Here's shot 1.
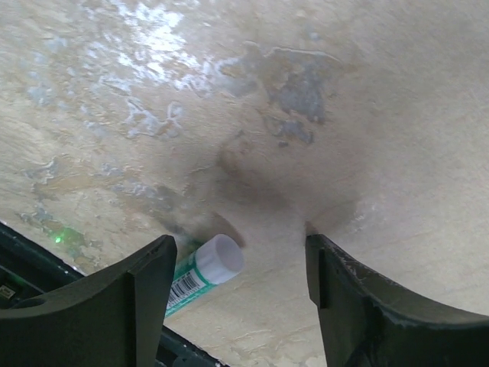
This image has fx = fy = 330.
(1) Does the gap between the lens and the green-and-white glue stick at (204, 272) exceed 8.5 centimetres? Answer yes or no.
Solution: yes
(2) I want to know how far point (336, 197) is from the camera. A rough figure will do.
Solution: 14 centimetres
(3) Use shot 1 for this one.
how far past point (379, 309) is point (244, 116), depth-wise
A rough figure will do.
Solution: 6 centimetres
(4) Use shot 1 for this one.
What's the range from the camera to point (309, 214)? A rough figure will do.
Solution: 14 centimetres
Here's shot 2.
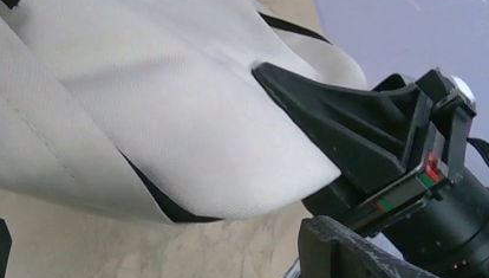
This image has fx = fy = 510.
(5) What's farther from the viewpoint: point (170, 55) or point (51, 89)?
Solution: point (170, 55)
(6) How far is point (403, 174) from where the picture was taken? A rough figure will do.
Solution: 24 centimetres
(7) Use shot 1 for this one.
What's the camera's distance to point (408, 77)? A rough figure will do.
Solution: 11 centimetres
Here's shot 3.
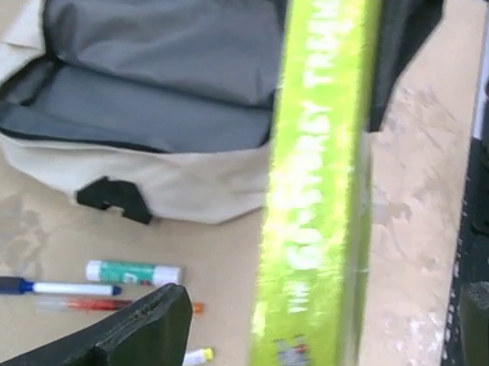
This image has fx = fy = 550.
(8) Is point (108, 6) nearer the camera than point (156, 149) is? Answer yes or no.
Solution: no
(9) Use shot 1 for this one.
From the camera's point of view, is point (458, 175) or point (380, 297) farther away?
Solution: point (458, 175)
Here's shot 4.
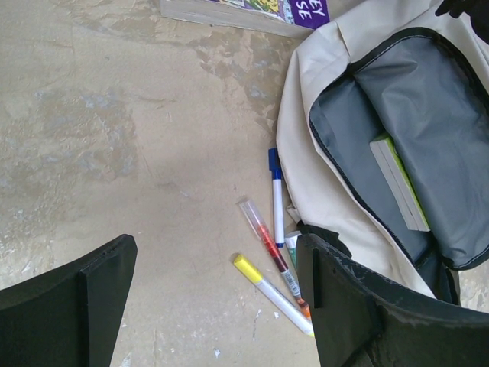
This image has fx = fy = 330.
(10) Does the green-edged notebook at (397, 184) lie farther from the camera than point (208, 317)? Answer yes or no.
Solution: yes
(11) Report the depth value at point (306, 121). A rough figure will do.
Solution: 31 centimetres
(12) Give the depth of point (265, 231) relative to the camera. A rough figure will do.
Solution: 33 centimetres
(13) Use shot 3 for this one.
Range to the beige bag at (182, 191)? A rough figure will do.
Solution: 55 centimetres
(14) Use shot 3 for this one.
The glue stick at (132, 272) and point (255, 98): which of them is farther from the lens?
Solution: point (255, 98)
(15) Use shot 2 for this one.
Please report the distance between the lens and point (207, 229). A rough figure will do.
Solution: 42 centimetres
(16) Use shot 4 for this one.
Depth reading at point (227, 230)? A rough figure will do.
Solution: 32 centimetres
